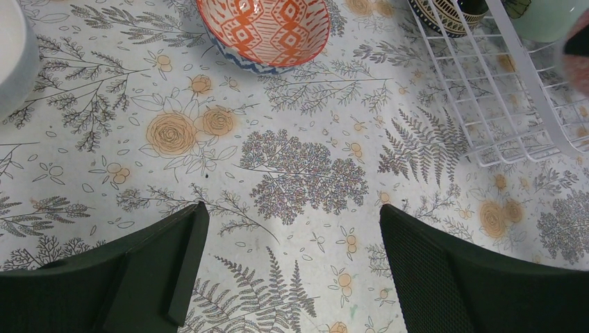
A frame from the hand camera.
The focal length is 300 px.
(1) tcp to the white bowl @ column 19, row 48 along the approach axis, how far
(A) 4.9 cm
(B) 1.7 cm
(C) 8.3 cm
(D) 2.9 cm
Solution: C
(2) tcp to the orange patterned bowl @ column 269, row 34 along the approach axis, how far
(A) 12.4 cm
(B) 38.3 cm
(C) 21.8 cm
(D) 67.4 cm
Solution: C
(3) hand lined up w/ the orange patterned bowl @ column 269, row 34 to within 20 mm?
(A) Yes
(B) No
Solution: B
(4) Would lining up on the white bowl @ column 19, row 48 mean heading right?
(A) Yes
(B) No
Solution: B
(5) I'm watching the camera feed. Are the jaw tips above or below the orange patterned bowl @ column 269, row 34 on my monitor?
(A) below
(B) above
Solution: A
